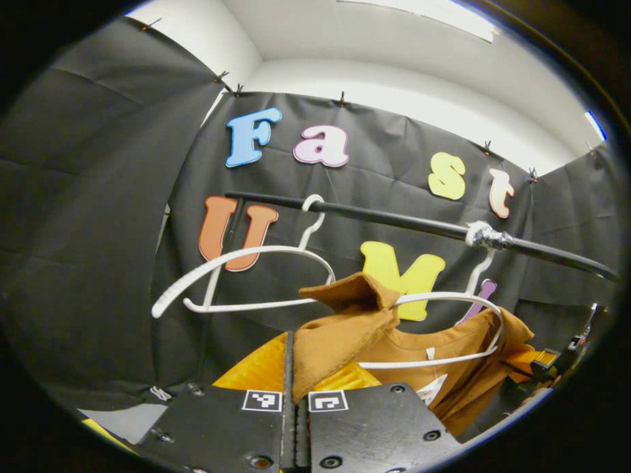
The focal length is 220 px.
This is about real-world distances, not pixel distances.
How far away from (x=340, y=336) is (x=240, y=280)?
68.2 cm

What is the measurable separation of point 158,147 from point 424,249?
1090 mm

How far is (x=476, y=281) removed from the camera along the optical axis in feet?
0.598

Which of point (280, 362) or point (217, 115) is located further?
point (217, 115)

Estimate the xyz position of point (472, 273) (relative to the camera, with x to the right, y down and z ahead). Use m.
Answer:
(0.170, 0.044, 0.188)

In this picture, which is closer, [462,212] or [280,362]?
[280,362]

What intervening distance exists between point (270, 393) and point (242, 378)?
2.3cm

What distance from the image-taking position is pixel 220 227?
2.465ft

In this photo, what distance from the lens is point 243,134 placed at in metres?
0.810

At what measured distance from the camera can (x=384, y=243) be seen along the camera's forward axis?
751 mm

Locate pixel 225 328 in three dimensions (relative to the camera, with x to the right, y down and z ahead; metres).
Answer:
(-0.339, 0.401, 0.718)

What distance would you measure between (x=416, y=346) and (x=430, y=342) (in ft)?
0.075

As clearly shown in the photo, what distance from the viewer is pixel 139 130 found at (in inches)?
19.45

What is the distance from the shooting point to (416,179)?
30.50 inches

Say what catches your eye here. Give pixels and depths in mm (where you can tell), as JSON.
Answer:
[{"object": "white hanger", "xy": [446, 295]}, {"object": "black rail", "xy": [409, 225], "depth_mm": 224}, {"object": "brown garment", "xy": [355, 329], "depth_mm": 127}]

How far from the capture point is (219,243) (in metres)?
0.747

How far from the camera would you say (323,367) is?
3.45 inches
